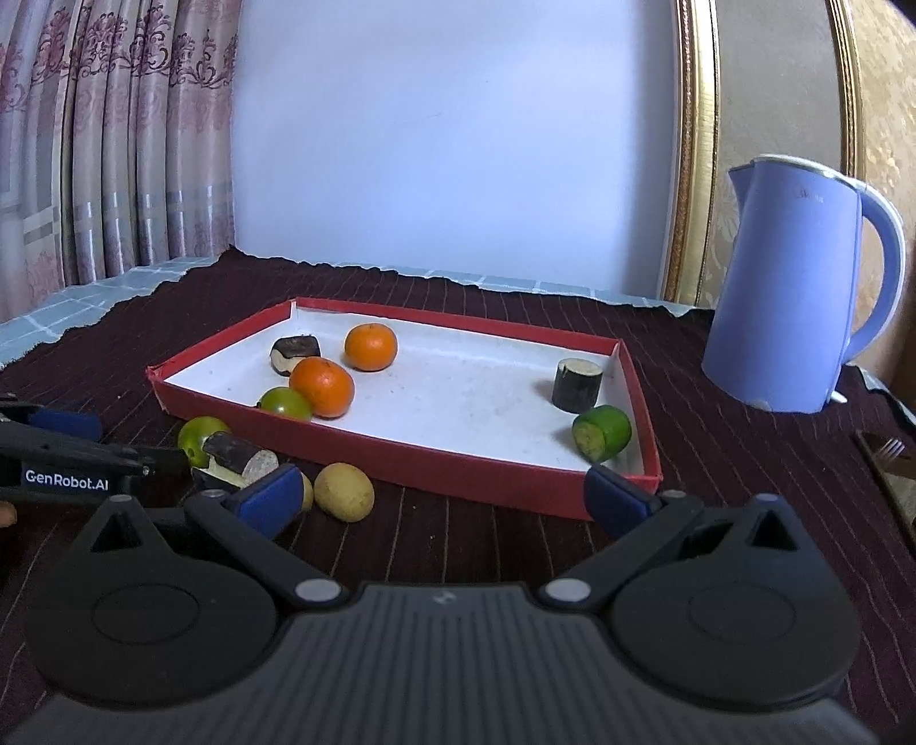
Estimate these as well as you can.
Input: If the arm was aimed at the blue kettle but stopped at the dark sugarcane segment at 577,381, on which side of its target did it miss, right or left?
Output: left
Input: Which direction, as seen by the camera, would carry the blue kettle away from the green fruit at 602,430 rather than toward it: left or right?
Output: right
